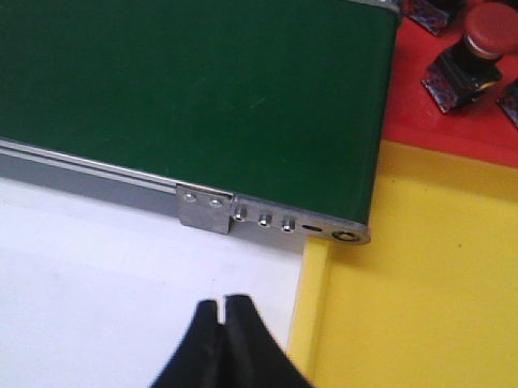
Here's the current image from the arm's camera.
(1) Work out how far left or right the red tray at (478, 132) is from the claw. Answer in mm.
Solution: right 185 millimeters
(2) Work out how far left or right the metal bracket at (203, 208) is from the claw. Answer in mm.
Solution: left 14 millimeters
(3) Work out how far left or right the yellow tray at (429, 328) is from the claw. Answer in mm.
Solution: right 129 millimeters
(4) What move in the plane at right angles to the fingers makes the tool tip face the long green conveyor belt head-on (mm)?
Solution: left 2 millimeters / up 17 millimeters
